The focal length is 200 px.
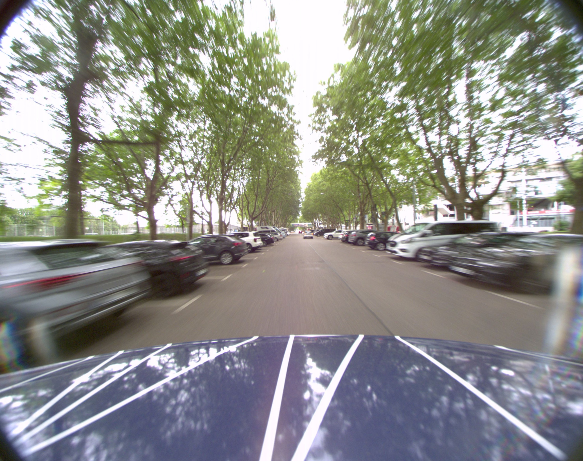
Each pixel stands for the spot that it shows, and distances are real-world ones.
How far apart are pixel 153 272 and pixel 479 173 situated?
33881 mm

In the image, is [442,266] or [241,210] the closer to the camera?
[442,266]

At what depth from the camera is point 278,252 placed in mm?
15915

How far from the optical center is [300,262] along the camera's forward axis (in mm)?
10152

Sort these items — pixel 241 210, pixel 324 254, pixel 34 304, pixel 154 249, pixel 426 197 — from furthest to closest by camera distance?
pixel 241 210, pixel 426 197, pixel 324 254, pixel 154 249, pixel 34 304

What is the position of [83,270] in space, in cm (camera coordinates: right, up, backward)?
(-336, -60, -328)

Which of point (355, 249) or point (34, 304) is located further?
point (355, 249)

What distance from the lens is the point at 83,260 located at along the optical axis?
3.61 m

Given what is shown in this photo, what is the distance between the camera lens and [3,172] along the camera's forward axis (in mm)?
16060

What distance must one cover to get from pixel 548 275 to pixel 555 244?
7.26ft

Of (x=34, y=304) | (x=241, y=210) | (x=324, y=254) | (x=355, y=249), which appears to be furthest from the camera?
(x=241, y=210)

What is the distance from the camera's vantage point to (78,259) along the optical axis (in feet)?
11.7

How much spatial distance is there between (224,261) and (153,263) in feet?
16.1

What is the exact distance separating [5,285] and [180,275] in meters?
2.68

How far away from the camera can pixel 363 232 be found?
19.7m

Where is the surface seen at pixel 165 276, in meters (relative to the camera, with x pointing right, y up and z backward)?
(-3.04, -1.05, -4.90)

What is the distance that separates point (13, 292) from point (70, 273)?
63cm

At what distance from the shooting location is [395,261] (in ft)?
32.7

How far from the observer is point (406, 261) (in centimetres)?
1001

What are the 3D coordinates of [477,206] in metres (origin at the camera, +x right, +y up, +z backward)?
(18.07, 2.53, -19.98)

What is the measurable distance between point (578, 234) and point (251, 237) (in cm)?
2126

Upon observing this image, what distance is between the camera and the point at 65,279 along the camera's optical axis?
2805 millimetres

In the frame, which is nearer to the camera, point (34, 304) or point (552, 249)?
point (34, 304)
